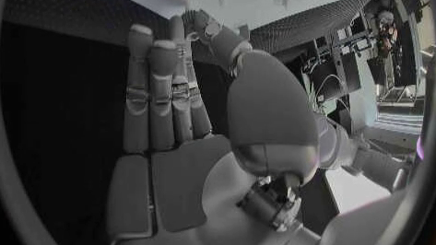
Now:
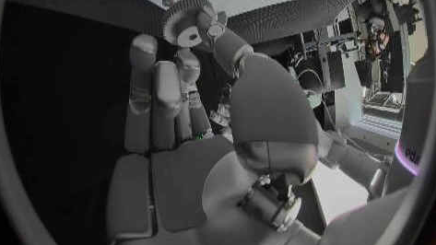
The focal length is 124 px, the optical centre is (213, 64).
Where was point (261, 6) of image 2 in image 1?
[286, 16]
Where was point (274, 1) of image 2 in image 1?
[299, 9]
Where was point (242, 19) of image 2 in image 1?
[264, 30]
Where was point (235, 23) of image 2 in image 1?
[255, 36]
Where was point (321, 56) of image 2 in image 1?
[335, 59]
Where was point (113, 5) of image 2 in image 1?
[123, 25]
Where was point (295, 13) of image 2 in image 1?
[315, 20]
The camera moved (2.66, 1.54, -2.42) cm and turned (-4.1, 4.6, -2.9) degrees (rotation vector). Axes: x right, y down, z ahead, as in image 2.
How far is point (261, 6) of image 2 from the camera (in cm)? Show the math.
Same point in image 1: (286, 16)
Lens distortion: too large to triangulate
Depth: about 25.4 cm
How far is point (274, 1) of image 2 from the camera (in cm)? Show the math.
Same point in image 1: (299, 9)
Lens distortion: too large to triangulate
Depth: about 23.3 cm
